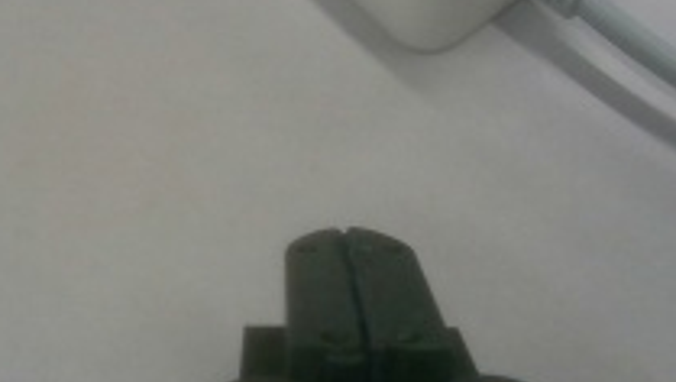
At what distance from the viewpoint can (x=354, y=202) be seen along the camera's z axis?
177mm

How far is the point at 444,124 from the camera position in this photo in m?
0.186

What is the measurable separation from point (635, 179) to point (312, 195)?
80mm

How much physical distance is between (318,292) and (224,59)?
0.115 m

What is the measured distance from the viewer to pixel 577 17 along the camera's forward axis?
19.9 cm

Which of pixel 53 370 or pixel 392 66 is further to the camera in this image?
pixel 392 66

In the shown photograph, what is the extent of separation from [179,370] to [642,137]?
128 millimetres

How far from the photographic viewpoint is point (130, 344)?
0.162 m

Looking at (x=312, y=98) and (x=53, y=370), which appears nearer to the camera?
(x=53, y=370)

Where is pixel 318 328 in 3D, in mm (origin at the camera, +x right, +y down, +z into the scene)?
(-3, 17, 86)

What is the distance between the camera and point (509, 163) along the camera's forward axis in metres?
0.181

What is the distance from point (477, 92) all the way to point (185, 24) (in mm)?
83

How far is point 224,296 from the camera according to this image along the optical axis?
0.547 feet

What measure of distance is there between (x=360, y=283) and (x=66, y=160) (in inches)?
4.51

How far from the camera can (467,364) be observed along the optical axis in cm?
8.6

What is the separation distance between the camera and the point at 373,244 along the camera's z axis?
0.118 m

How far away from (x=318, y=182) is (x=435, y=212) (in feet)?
0.098

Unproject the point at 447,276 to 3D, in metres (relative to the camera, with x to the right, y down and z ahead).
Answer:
(0.026, 0.021, 0.169)

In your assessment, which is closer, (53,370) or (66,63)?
(53,370)

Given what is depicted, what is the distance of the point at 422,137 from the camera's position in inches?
7.27

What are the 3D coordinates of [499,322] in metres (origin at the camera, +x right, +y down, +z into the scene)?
(0.037, 0.030, 0.165)
